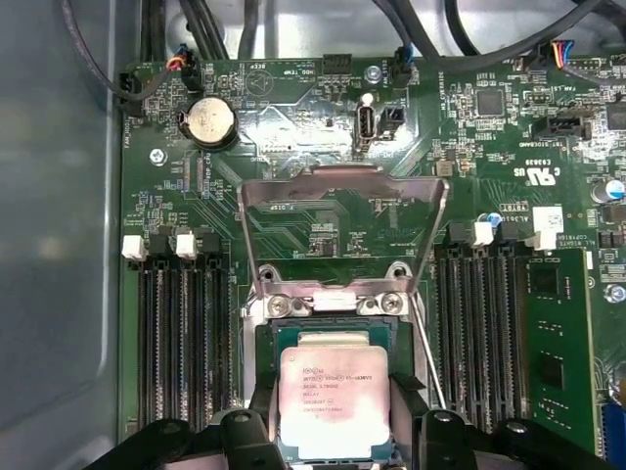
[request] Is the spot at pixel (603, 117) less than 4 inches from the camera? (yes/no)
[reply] no
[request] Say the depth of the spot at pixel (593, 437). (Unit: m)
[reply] About 0.128 metres from the camera.
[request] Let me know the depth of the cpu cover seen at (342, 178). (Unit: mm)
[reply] 168 millimetres, roughly.
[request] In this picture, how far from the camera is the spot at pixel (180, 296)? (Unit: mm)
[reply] Approximately 161 millimetres.
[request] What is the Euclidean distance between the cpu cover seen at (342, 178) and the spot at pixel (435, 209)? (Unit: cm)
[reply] Straight line: 4.2 centimetres.
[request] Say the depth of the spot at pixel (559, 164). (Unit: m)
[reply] About 0.170 metres from the camera.
